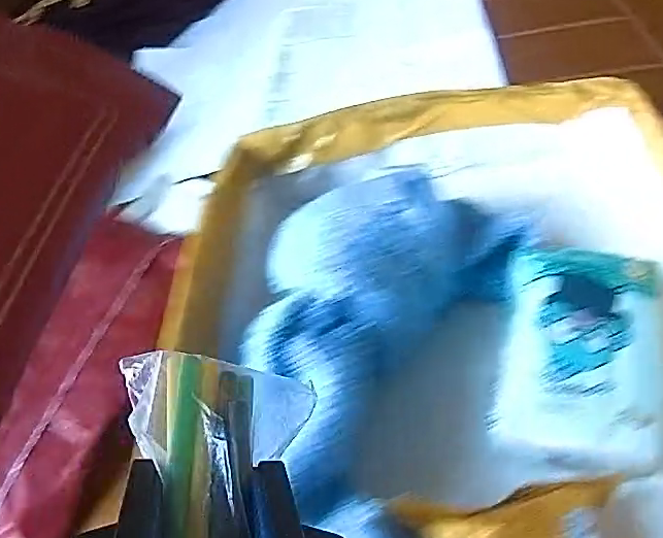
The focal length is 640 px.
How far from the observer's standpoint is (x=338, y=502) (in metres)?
0.170

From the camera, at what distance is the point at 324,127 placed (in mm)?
275

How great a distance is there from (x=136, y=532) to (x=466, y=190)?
224 mm

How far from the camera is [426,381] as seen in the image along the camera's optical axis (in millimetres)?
222

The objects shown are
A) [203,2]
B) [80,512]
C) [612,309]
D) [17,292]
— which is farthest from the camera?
[203,2]

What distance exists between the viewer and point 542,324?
0.635ft

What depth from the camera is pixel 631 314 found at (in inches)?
7.50

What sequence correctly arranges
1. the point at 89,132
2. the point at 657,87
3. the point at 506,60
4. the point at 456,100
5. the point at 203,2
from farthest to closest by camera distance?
the point at 203,2 > the point at 506,60 > the point at 657,87 > the point at 456,100 > the point at 89,132

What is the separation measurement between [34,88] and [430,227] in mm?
133

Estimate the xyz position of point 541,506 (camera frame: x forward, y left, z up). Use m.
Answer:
(0.154, -0.058, -0.061)

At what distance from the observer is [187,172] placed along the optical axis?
365mm

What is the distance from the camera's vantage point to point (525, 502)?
15.7 centimetres

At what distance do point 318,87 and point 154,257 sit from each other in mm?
172

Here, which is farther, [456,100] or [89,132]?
[456,100]

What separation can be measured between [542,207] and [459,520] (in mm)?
149

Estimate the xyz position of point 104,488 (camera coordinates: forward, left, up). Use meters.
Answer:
(0.228, 0.087, -0.087)

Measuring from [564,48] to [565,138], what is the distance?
4.80 inches

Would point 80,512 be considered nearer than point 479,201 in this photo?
Yes

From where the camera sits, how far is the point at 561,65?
340 mm

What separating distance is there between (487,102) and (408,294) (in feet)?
0.361

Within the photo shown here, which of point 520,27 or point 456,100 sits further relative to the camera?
point 520,27

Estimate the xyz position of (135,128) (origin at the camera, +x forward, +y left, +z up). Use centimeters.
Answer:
(14.6, 4.6, 3.5)

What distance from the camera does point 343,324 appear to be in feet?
0.642
